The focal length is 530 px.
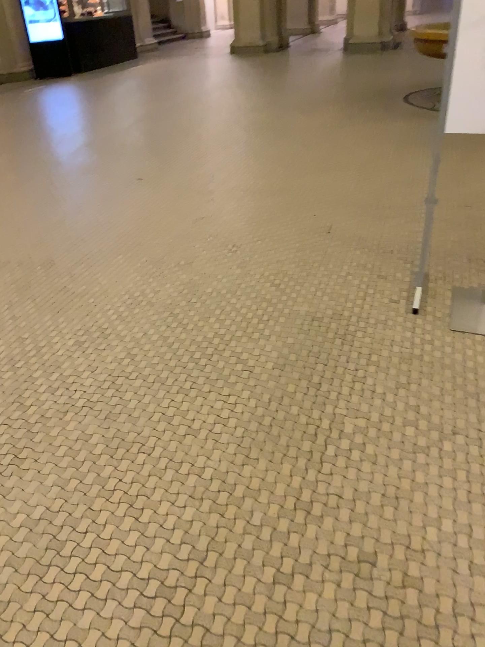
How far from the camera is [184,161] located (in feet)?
15.4

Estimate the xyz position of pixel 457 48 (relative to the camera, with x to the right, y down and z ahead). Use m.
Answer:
(0.83, -1.03, 2.06)

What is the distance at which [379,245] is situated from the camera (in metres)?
3.07

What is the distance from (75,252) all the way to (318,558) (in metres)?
2.41

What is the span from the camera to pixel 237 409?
1933 mm

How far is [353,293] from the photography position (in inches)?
103

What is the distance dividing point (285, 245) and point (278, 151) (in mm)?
1949

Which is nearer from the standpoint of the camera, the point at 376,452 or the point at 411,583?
the point at 411,583

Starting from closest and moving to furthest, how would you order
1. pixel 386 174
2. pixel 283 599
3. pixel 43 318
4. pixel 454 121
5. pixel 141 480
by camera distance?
1. pixel 283 599
2. pixel 141 480
3. pixel 454 121
4. pixel 43 318
5. pixel 386 174

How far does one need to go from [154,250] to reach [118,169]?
177 centimetres

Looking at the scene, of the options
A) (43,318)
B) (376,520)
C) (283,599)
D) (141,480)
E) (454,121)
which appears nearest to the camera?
(283,599)

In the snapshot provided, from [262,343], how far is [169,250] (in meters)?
1.16

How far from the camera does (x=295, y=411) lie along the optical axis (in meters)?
1.91

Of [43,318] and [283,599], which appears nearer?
[283,599]

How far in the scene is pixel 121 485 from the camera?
5.44 feet

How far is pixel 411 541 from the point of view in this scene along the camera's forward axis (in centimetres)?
144

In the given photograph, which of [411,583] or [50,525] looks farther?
[50,525]

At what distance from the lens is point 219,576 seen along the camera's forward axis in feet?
4.52

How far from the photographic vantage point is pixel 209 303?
8.56 feet

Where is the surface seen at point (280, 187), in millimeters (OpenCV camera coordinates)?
(293, -971, 4012)

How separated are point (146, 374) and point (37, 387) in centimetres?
43

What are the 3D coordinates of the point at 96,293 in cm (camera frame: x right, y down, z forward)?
(-75, -12, 277)

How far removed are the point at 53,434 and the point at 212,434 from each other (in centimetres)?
56
